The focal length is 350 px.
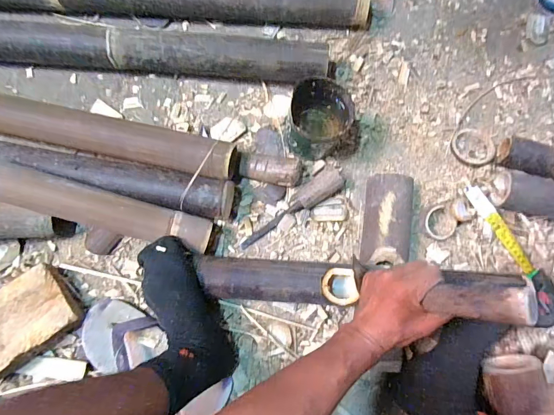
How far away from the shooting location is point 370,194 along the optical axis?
1.917 ft

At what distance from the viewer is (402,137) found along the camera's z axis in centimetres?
63.3

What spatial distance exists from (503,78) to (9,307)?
0.93m

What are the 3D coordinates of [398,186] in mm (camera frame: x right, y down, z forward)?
(195, -33, 557)

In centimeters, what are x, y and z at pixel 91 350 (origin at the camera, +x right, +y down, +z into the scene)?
(-28.5, 22.2, 55.9)

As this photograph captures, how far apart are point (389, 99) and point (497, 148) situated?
21.1cm

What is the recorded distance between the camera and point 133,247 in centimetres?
61.8

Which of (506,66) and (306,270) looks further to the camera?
(506,66)

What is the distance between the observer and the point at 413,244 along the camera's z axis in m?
0.60

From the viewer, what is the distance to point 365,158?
62.9 centimetres

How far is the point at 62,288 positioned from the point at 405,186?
22.16 inches

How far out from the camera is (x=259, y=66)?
0.61 meters

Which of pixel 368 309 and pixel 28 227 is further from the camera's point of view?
pixel 28 227

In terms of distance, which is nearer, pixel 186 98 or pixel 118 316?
pixel 118 316

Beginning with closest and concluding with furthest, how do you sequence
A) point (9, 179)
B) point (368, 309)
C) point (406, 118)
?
point (368, 309)
point (9, 179)
point (406, 118)

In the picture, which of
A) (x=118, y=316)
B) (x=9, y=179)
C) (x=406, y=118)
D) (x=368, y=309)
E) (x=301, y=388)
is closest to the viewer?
(x=301, y=388)

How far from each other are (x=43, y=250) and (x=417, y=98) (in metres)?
0.71

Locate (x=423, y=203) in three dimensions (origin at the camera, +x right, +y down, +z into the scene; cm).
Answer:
(25.9, -0.8, 60.8)

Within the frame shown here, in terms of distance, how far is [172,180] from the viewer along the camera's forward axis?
565 mm

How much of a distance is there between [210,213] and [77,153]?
27.6 cm

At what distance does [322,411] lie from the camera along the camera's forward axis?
0.35 m

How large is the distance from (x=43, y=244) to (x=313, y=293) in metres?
0.47

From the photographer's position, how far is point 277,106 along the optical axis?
0.63m
